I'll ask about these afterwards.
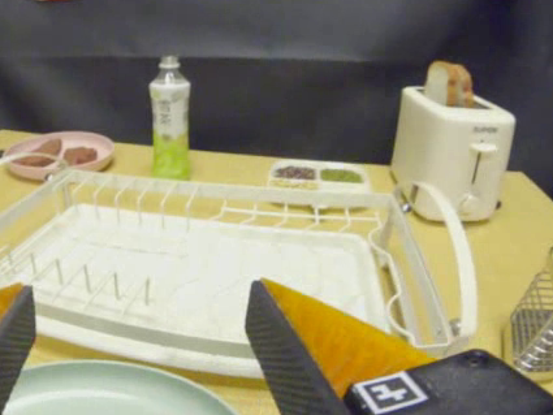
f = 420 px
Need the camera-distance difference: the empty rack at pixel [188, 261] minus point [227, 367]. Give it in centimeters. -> 14.1 centimeters
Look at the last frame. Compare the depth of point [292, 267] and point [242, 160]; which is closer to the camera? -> point [292, 267]
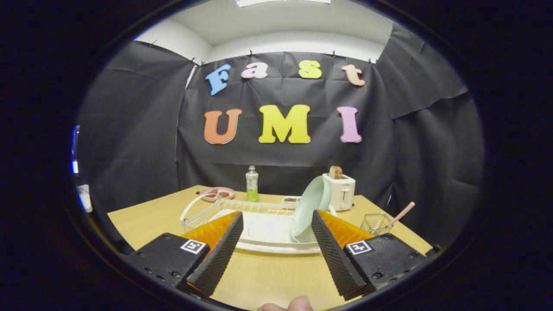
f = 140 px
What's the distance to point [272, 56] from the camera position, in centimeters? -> 88.1 centimeters
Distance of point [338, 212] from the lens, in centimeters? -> 52.1 centimeters
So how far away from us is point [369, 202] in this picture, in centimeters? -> 60.3 centimeters
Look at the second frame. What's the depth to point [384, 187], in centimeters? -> 83.3 centimeters
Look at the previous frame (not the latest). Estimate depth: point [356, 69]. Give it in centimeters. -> 78.4 centimeters
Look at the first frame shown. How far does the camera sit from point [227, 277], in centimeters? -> 39.9 centimeters
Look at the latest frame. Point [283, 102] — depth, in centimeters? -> 89.3 centimeters
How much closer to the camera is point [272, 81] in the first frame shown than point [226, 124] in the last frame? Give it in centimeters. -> 12.0 centimeters
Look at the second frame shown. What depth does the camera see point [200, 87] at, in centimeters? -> 89.9 centimeters
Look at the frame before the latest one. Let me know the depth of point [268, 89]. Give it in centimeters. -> 80.1 centimeters
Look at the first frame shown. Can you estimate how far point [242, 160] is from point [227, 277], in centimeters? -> 43.0 centimeters
